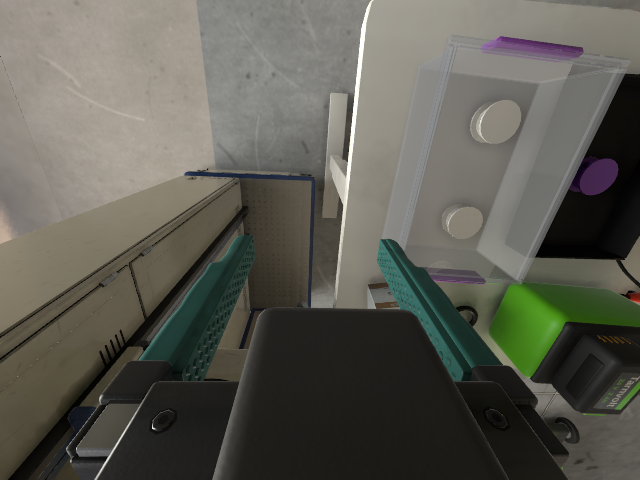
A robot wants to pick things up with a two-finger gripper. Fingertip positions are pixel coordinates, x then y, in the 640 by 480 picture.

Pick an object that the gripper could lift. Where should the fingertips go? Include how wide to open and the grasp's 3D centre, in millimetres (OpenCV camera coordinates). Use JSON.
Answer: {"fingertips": [[443, 237], [475, 199]], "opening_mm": 73, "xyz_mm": [220, -33, 406]}

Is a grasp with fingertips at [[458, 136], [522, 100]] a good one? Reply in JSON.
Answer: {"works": true}

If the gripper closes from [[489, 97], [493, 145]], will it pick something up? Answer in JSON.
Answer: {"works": true}

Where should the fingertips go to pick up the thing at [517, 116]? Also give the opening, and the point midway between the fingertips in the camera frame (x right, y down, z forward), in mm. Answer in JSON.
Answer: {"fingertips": [[484, 151], [497, 92]], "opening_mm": 73, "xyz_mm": [233, -160, 350]}

